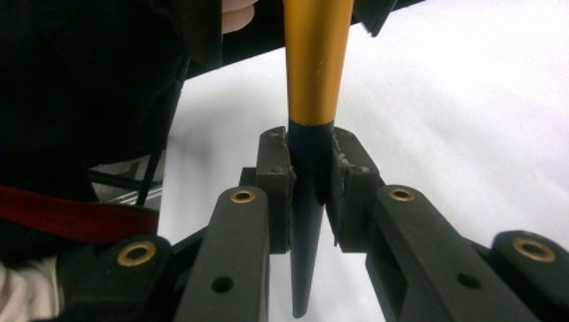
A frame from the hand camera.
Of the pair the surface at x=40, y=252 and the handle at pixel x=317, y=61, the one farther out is the surface at x=40, y=252.
